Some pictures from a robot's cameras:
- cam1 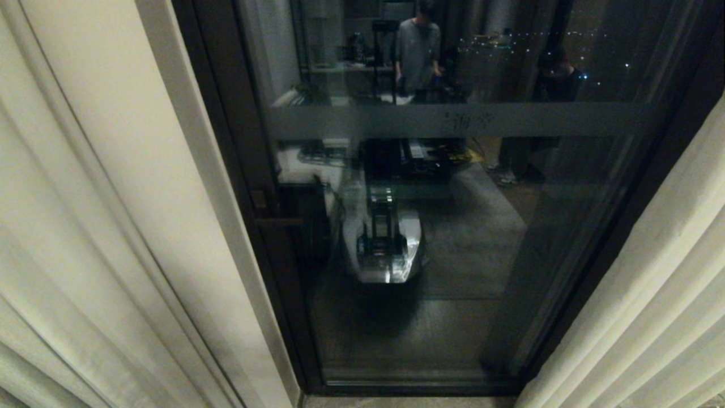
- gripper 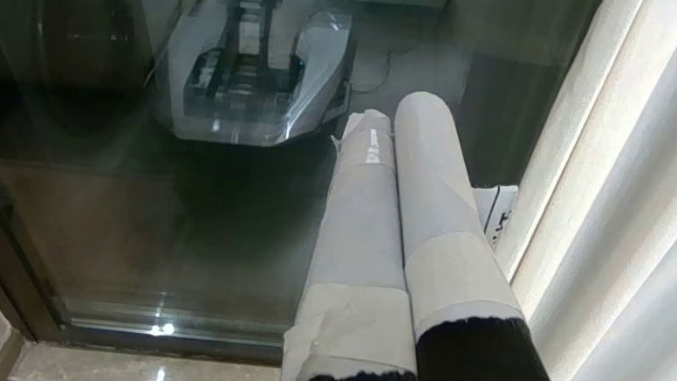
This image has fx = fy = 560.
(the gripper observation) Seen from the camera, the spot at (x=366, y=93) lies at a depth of 0.751 m.
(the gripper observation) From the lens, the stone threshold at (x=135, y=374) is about 1.247 m away.
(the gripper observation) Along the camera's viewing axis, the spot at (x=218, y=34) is 0.711 m out.
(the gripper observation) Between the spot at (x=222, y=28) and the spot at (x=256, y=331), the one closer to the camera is the spot at (x=222, y=28).
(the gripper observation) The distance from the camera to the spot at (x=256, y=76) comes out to 0.753 m.
